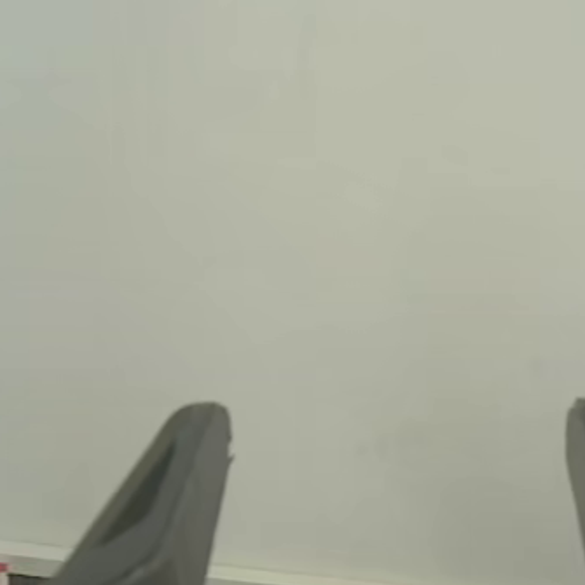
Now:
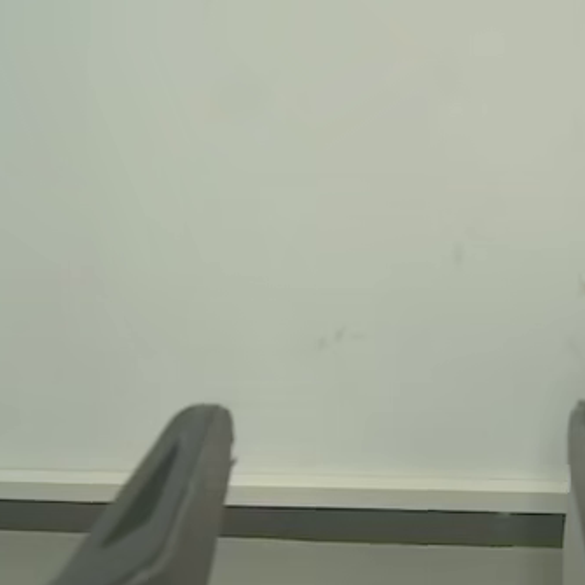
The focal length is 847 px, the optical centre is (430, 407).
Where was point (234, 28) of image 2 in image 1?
[323, 116]
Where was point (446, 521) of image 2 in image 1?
out of view
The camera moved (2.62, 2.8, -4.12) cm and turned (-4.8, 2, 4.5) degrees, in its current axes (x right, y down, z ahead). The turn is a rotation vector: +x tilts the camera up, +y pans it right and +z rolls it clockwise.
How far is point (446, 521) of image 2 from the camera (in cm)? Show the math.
Same point in image 1: out of view, so can't triangulate
Depth: about 72.1 cm
